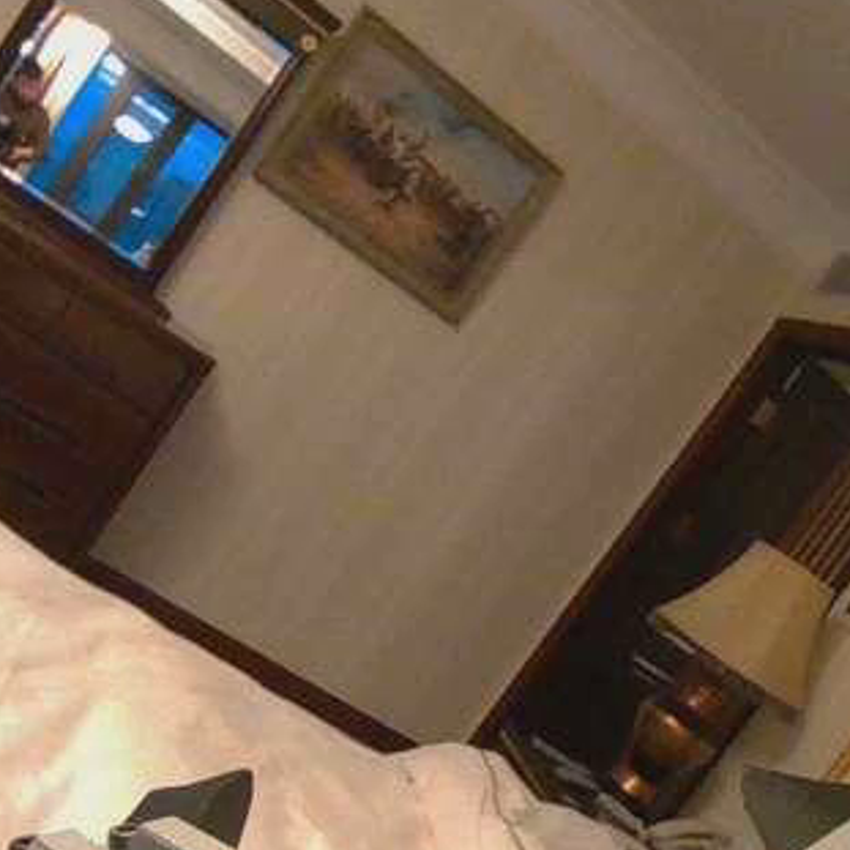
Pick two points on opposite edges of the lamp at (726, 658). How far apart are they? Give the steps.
Physical span ≈ 57.2 cm
Edge pixels: (632, 734), (822, 582)
Span in the image = √((822 - 632)² + (734 - 582)²) = 243 px
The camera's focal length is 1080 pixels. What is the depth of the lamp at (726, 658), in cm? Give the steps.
Depth = focal length · physical span / span in the image = 1080 · 57.2 / 243 = 254.2 cm
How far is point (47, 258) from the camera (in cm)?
267.1
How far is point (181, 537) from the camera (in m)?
3.41
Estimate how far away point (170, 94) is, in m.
3.01
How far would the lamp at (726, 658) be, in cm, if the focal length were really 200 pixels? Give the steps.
Depth = focal length · physical span / span in the image = 200 · 57.2 / 243 = 47.1 cm
